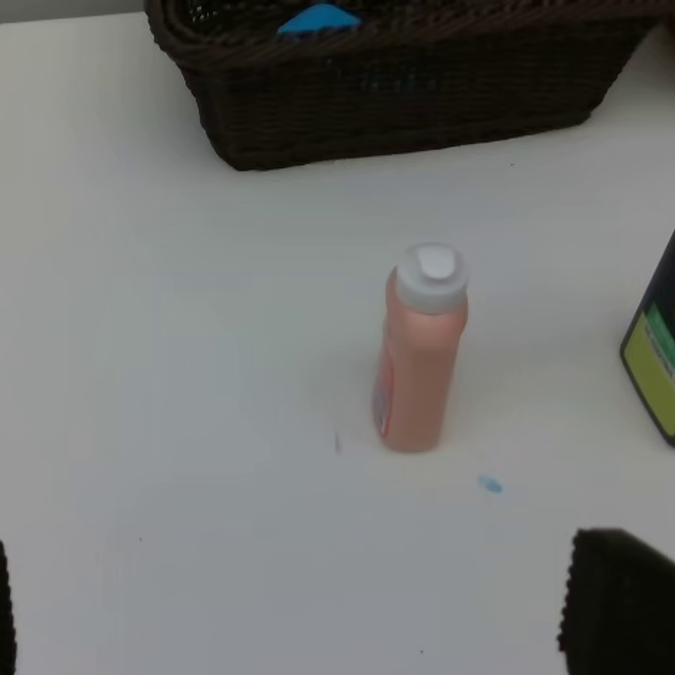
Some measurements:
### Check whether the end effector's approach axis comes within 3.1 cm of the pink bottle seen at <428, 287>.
No

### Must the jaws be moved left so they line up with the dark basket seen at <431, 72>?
No

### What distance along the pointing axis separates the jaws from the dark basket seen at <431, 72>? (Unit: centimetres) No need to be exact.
43 cm forward.

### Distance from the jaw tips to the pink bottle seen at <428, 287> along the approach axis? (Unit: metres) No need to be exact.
0.22 m from the fingertips.

